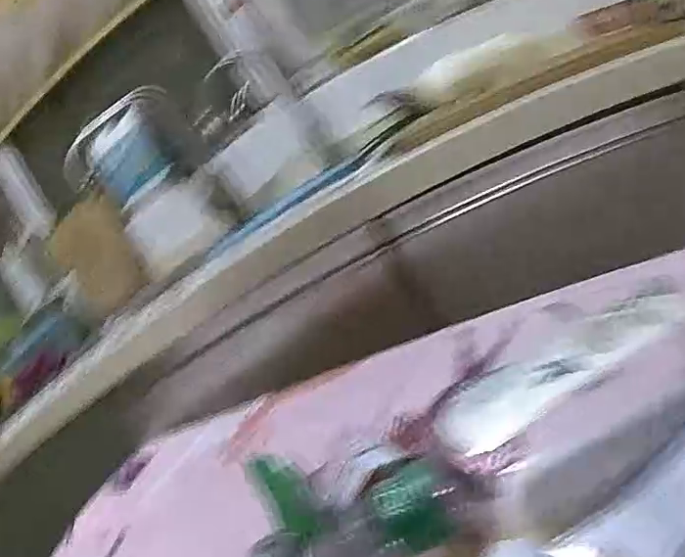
From where the picture was taken, the spot at pixel [371, 59] is about 109.7 centimeters away.
The depth of the spot at pixel [503, 386] exceeds that of the spot at pixel [679, 524] by 10.5 centimeters.
The camera's distance to the spot at pixel [639, 368] comes out to 21.6 centimeters.
Of the spot at pixel [316, 536] and the spot at pixel [392, 403], the more distant from the viewpoint is the spot at pixel [392, 403].
The Euclidean distance from the spot at pixel [679, 524] to the spot at pixel [275, 315] measures 61.0 centimeters.
From the lens, the spot at pixel [275, 315] is about 73.1 centimeters away.
